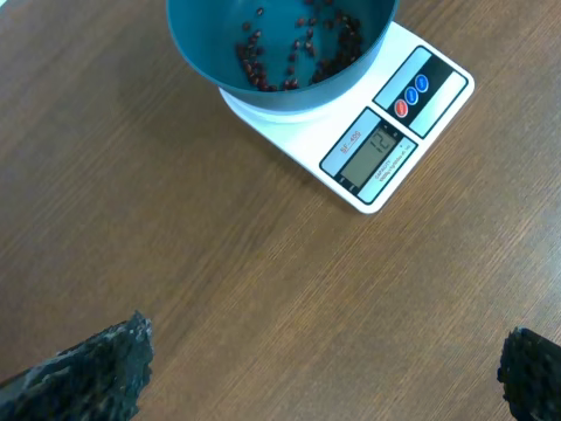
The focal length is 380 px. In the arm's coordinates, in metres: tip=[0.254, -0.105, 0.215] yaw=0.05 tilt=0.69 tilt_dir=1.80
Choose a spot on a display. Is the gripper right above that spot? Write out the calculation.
Display: pixel (374, 150)
Where the gripper would land: (371, 312)
Gap right in the image ~ 0.006 m
Gap up in the image ~ 0.133 m
Image right, in the arm's axes = (cos(yaw), sin(yaw)) = (cos(0.05), sin(0.05)) = (0.999, 0.050)
Image up, in the arm's axes = (-sin(yaw), cos(yaw)) = (-0.050, 0.999)
Move = gap right * image right + gap up * image up = 0.006 * (0.999, 0.050) + 0.133 * (-0.050, 0.999) = (-0.001, 0.133) m
Target = tip + move = (0.254, -0.105) + (-0.001, 0.133) = (0.253, 0.028) m
Distance to move = sqrt((-0.001)**2 + 0.133**2) = 0.133 m
Lined up (within 0.02 m)? 0.133 >= 0.02, so no
